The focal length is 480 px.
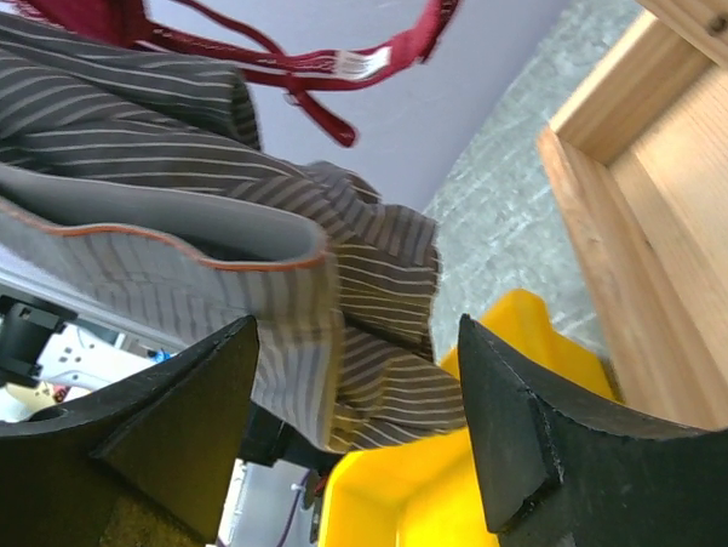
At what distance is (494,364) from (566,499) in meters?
0.04

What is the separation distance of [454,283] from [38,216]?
0.38 metres

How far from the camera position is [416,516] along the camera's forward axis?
0.36 metres

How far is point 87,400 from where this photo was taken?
0.09 m

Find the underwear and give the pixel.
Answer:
(158, 126)

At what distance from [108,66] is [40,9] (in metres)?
0.05

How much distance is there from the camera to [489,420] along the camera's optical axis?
106 millimetres

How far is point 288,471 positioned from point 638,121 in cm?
62.3

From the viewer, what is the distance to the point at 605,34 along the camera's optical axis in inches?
15.83

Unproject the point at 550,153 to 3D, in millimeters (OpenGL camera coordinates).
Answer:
(119, 77, -300)

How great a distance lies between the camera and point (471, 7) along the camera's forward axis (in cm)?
53.3

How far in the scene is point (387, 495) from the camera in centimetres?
37.3

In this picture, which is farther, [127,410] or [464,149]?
[464,149]

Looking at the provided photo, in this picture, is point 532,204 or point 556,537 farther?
point 532,204

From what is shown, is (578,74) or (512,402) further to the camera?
(578,74)

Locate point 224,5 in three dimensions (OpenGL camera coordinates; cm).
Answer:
(-16.4, 31.5, -55.6)

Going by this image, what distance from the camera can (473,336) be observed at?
0.13 metres

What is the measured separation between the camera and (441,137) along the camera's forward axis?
2.041 ft
